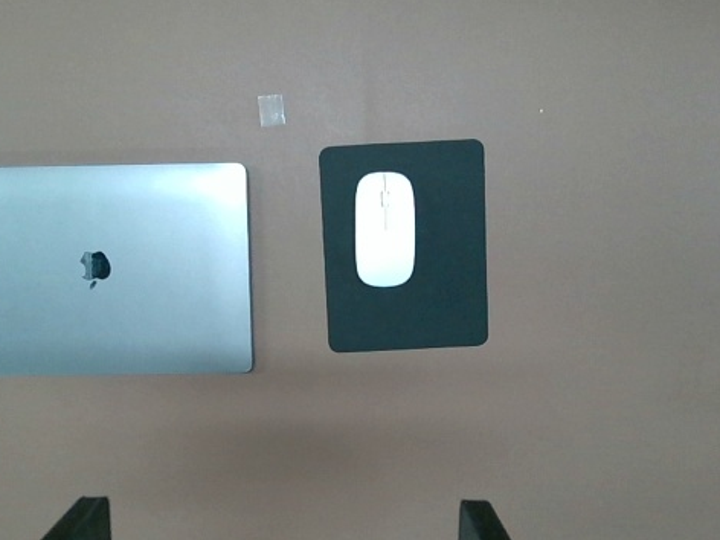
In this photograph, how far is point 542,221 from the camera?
1.989 ft

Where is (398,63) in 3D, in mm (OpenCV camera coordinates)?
(37, -201, 585)

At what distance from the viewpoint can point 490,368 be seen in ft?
2.019

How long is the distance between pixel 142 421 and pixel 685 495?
1.903 feet

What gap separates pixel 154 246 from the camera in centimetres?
57.5

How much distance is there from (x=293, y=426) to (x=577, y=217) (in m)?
0.359

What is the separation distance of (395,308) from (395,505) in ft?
0.693

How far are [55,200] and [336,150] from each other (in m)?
0.282

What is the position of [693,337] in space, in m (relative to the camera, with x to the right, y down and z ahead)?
(0.342, 0.070, 0.625)

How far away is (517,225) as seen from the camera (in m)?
0.605

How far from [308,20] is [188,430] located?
430mm

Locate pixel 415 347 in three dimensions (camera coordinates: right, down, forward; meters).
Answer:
(0.056, 0.079, 0.609)

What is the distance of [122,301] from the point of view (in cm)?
57.8

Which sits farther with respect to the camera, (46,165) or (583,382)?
(583,382)

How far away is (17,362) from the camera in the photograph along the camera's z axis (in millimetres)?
578

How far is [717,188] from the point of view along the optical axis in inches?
24.14

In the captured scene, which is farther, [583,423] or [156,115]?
[583,423]

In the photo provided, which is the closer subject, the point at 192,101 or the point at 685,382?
the point at 192,101

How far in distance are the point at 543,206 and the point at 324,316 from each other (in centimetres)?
24.6

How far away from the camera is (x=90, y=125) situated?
573 millimetres

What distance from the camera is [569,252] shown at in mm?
610
